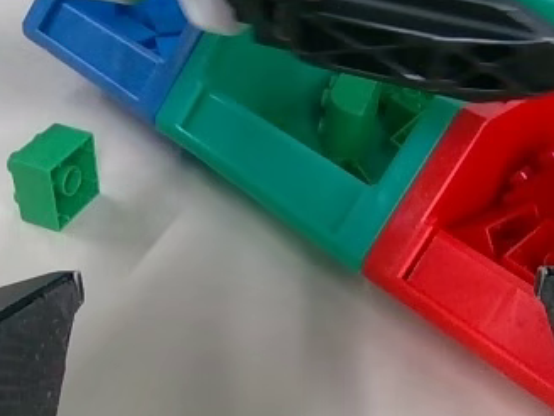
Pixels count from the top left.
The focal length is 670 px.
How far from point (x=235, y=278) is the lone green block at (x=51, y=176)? Roughly 8.2 cm.
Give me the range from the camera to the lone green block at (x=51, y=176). It's roughly 26.0 cm from the lens.
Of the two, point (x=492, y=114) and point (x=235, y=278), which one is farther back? Point (x=235, y=278) is more distant.
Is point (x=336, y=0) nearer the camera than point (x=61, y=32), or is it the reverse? The nearer one is point (x=336, y=0).
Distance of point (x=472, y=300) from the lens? About 22.3 cm from the camera.
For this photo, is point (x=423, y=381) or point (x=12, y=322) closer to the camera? Should be point (x=12, y=322).
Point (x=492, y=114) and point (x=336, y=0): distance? Straight line: 8.8 cm.
